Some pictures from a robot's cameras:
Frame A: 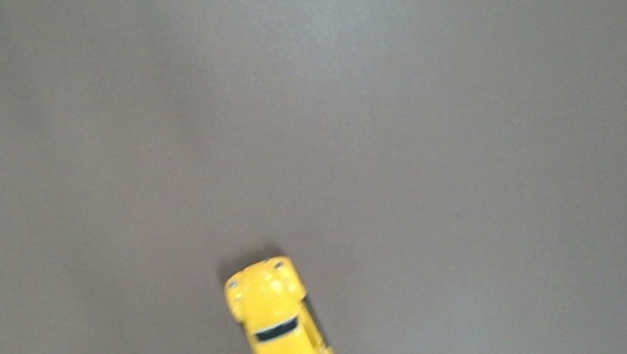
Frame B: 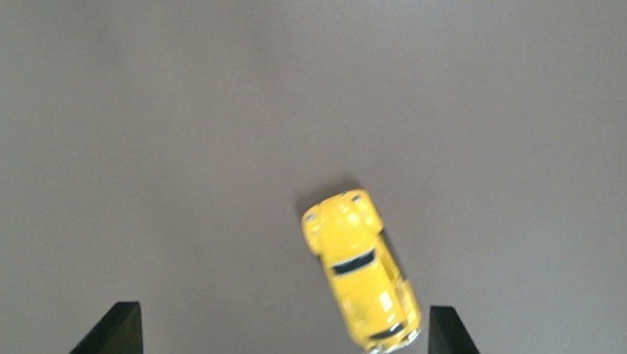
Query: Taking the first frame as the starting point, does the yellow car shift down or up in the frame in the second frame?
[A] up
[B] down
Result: A
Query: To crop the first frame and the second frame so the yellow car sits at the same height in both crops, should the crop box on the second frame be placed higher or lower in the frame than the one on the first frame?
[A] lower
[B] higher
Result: B
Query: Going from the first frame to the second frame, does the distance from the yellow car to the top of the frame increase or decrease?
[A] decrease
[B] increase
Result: A
